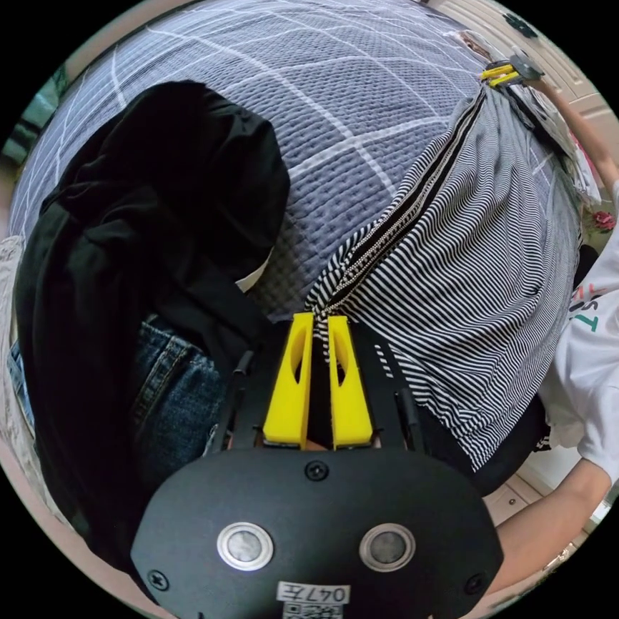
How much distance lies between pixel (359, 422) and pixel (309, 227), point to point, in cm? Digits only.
12.7
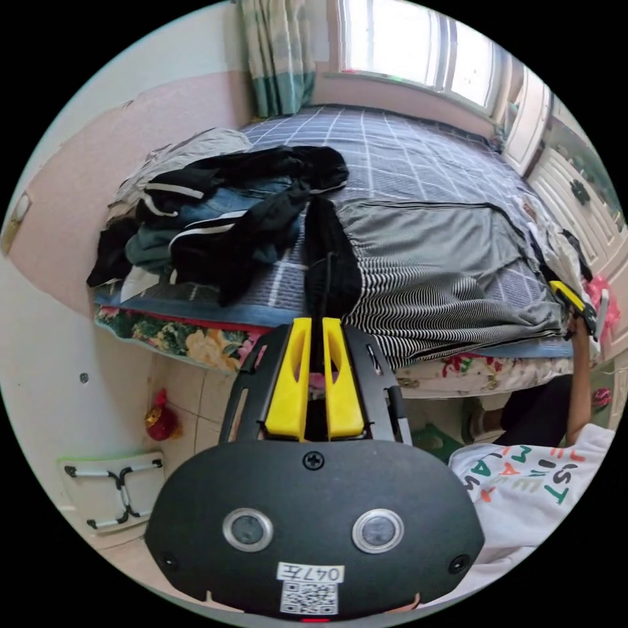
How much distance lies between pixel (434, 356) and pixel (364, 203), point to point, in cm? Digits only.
33.8
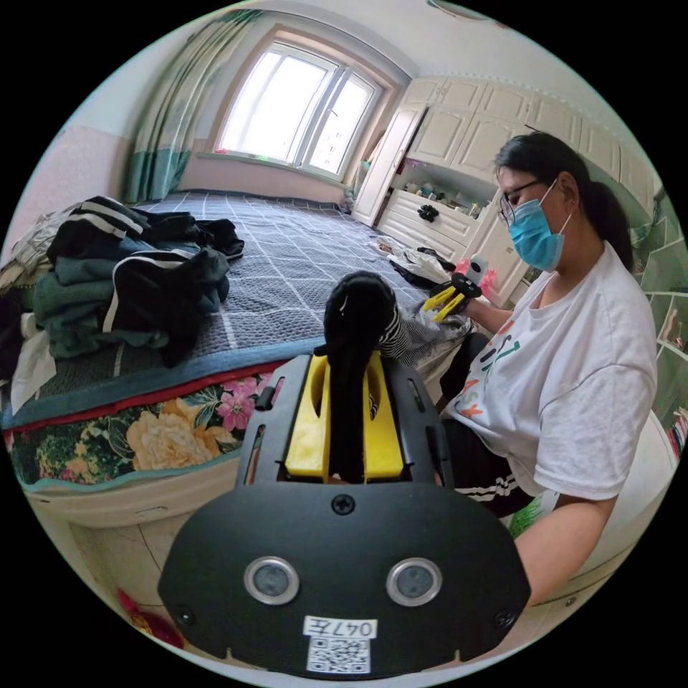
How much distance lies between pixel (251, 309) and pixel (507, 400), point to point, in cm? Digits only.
44.5
